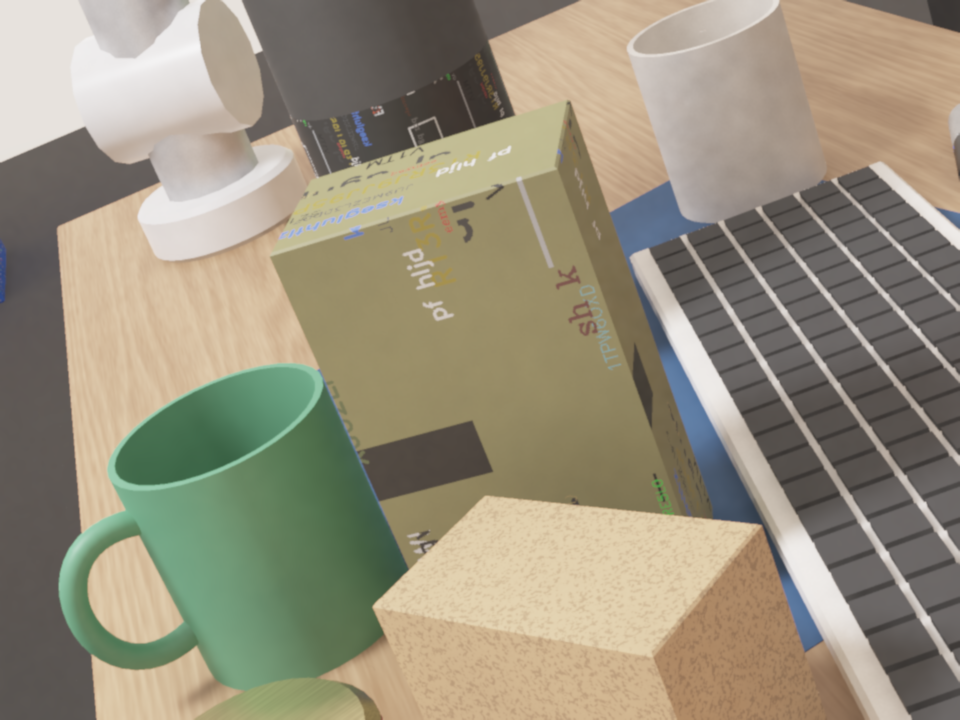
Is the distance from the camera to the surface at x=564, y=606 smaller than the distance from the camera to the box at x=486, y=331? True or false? true
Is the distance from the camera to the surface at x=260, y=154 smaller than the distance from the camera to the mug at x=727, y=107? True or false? false
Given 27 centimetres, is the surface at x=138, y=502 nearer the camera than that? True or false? false
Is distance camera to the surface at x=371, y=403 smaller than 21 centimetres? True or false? false
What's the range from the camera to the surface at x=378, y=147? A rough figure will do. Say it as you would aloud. sixty-six centimetres
